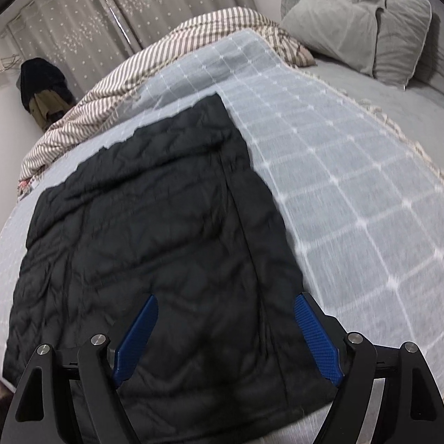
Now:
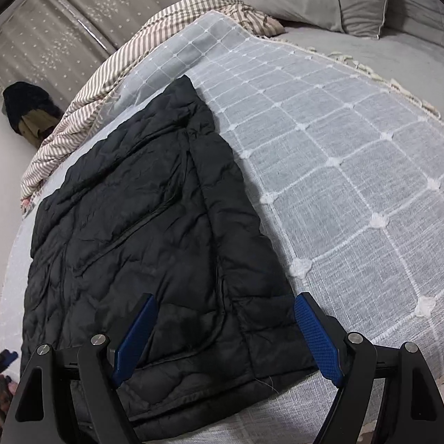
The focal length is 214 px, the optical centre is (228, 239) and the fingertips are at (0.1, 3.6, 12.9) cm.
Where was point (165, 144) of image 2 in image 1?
[197, 167]
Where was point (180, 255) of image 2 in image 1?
[226, 296]
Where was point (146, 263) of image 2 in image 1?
[185, 298]
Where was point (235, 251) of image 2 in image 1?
[277, 299]
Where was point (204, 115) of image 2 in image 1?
[239, 146]
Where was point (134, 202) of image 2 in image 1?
[169, 228]
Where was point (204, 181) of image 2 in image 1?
[247, 223]
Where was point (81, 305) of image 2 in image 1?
[95, 322]
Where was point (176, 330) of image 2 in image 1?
[217, 366]
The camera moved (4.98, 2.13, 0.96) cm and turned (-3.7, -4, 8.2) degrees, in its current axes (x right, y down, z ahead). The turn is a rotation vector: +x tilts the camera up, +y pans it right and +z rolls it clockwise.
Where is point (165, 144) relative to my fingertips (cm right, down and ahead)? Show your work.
In image 1: (197, 167)
Lens distortion: too large to triangulate
Estimated depth ~ 27.0 cm
Right of the camera ~ -8.9 cm
Down from the camera ~ -13.3 cm
From the fingertips = (right, down, depth) - fingertips = (-8.9, -13.3, 27.0) - (0.1, 3.6, 12.9) = (-9.0, -16.9, 14.1) cm
Would the fingertips close on that exact spot? no
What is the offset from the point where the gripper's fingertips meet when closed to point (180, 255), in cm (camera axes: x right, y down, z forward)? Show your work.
In image 1: (226, 296)
Lens distortion: small
With the camera's turn undone = (226, 296) rotated by (3.7, 4, -8.2) degrees = (248, 280)
Parallax in x = 248 - 180 = 68 px
Pixels from centre = 248 - 228 = 20 px
Depth = (focal length * move right - pixels from centre * move ahead) / parallax = (214 * 4.98 - 20 * 0.96) / 68 = (1065.72 - 19.2) / 68 = 1046.52 / 68 = 15.4 cm
Right of the camera = (x - centre x) * depth / focal length = (180 - 228) * 15.4 / 214 = -3.5 cm
Down from the camera = (y - centre y) * depth / focal length = (255 - 239) * 15.4 / 214 = 1.2 cm
From the fingertips = (right, down, depth) - fingertips = (-3.5, 1.2, 15.4) - (0.1, 3.6, 12.9) = (-3.6, -2.4, 2.5) cm
Would the fingertips close on that exact spot? no
